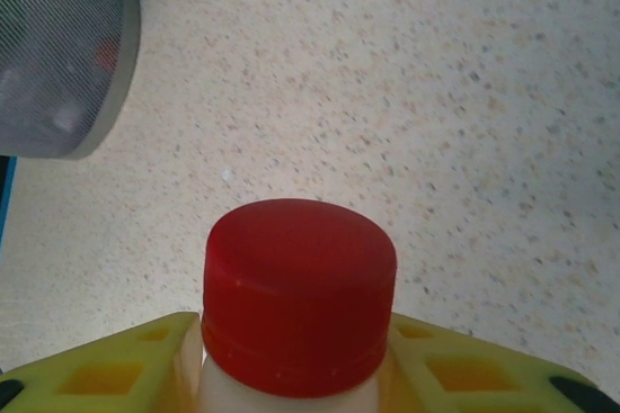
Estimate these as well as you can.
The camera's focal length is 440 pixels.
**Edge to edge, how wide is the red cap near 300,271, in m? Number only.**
0.028

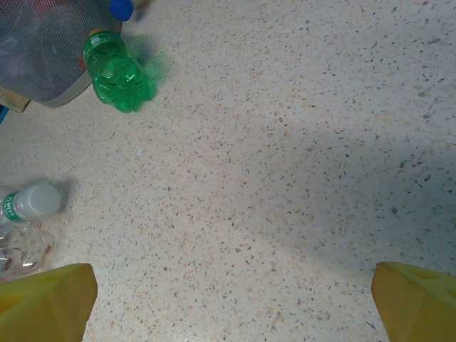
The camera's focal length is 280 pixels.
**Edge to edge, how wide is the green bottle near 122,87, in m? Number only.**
0.056

